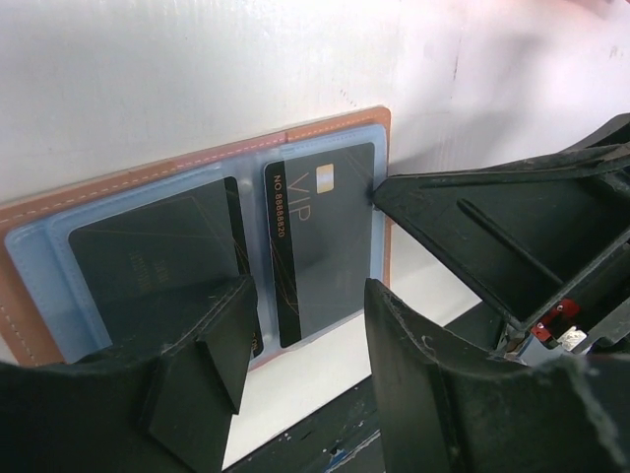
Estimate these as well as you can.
For point (327, 29) and point (219, 403), which is farther from the camera? Reply in plain English. Answer: The more distant is point (327, 29).
point (207, 452) or point (59, 247) nearer to camera
Reply in plain English. Answer: Point (207, 452), I think.
Camera-to-point (324, 249) range, in mm? Reply in plain English. Answer: Maybe 177 mm.
